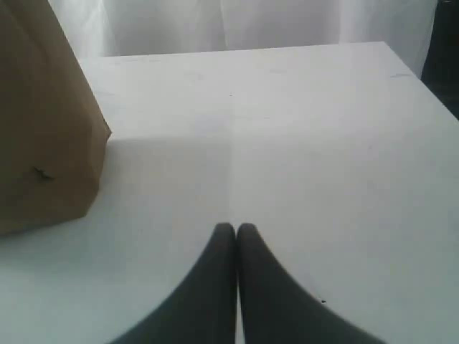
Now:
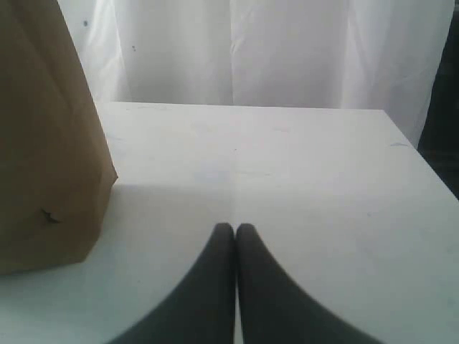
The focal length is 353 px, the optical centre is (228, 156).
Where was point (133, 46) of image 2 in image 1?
out of view
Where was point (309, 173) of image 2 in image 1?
[308, 113]
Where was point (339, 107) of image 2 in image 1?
[338, 42]
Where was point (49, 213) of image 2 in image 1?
[41, 171]
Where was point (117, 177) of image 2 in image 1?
[111, 132]
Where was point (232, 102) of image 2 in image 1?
[224, 48]
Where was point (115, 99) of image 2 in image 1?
[103, 54]
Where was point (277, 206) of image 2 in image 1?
[277, 148]
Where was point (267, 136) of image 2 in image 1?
[263, 79]
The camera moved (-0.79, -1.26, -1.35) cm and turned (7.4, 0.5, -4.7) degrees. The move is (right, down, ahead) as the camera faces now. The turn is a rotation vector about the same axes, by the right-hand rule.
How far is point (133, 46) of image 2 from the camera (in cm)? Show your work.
Match in image 1: out of view, so can't triangulate
Estimated depth ≈ 78.7 cm
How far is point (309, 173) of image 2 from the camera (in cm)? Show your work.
Match in image 1: (308, 113)
Lens distortion: small
With the camera's turn undone = (308, 113) rotated by (-7.4, -0.5, 4.7) degrees = (306, 165)
Shift in y = 165 - 173 = -8 px, too small to triangulate
Estimated depth ≈ 51.3 cm
